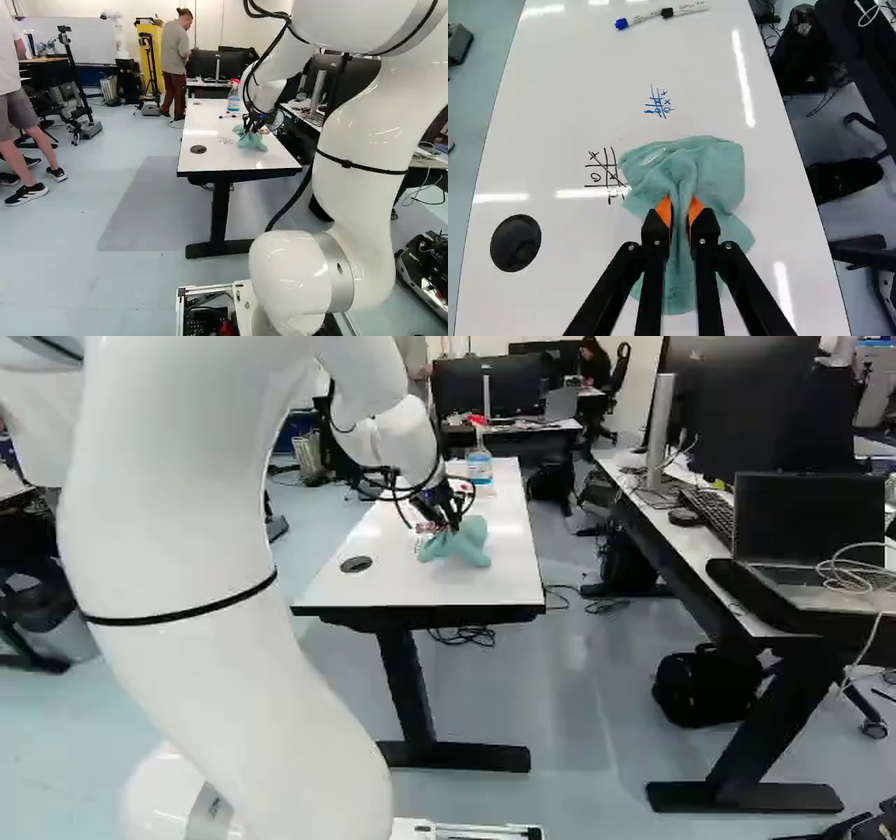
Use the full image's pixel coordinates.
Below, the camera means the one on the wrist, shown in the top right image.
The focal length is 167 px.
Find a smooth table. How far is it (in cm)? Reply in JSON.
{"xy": [553, 112], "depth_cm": 33.8}
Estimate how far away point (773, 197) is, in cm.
28.6
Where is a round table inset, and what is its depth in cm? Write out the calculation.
Pixel: (515, 242)
Edges: (515, 215), (515, 271)
Size in the image = 271 - 215 = 56 px
True size ≈ 9.1 cm
Depth = focal length · true size / size in the image = 167 · 9.1 / 56 = 27.1 cm
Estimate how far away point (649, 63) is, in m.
0.368
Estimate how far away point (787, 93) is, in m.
1.250
